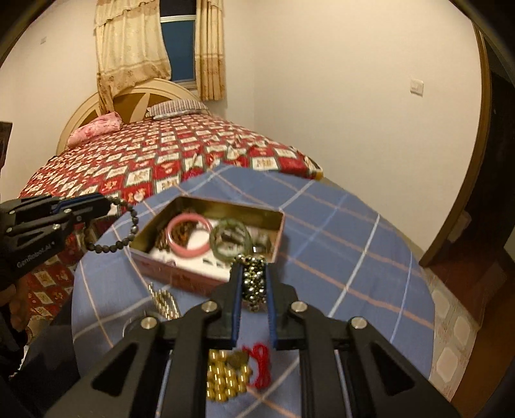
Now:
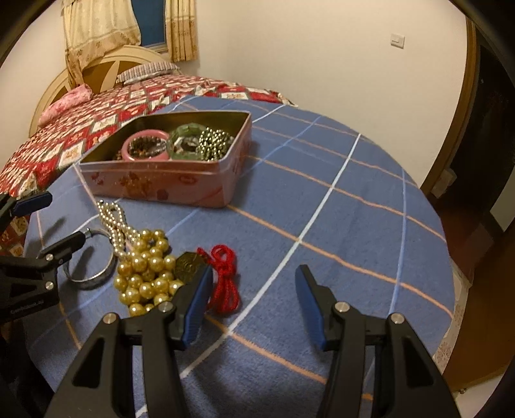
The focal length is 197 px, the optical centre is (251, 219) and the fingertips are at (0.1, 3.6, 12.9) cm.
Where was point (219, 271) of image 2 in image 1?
[258, 361]
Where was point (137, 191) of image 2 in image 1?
[187, 286]
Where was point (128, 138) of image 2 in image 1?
[170, 221]
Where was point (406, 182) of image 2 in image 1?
[411, 272]
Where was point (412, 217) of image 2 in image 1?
[408, 310]
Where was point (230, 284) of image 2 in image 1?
[265, 369]
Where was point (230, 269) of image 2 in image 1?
[265, 360]
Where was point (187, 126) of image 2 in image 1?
[226, 222]
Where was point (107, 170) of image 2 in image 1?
[158, 264]
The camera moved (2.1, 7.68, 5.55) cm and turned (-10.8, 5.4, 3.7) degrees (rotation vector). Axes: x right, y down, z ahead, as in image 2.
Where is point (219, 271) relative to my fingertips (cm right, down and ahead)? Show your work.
Match in image 1: (258, 361)
Lens distortion: too large to triangulate
Depth ≈ 12.8 cm
Right of the camera = (x − centre x) × depth ÷ focal length = (219 − 251) × 12.8 ÷ 197 = -2.1 cm
Down from the camera = (y − centre y) × depth ÷ focal length = (271 − 219) × 12.8 ÷ 197 = 3.4 cm
Offset = (right, down, depth) − fingertips = (-2.1, 3.4, 12.8) − (0.1, 3.6, 12.9) = (-2.2, -0.2, -0.1) cm
If I closed now, would that point be between the fingertips? maybe
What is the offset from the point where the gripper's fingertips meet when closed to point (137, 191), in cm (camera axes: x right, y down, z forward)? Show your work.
Match in image 1: (187, 286)
Lens distortion: too large to triangulate
Depth ≈ 18.2 cm
Right of the camera ≈ -12.0 cm
Down from the camera ≈ -2.9 cm
Offset = (right, down, depth) − fingertips = (-12.0, -2.9, 18.2) − (0.1, 3.6, 12.9) = (-12.1, -6.5, 5.3) cm
If I closed now, would that point be between the fingertips? no
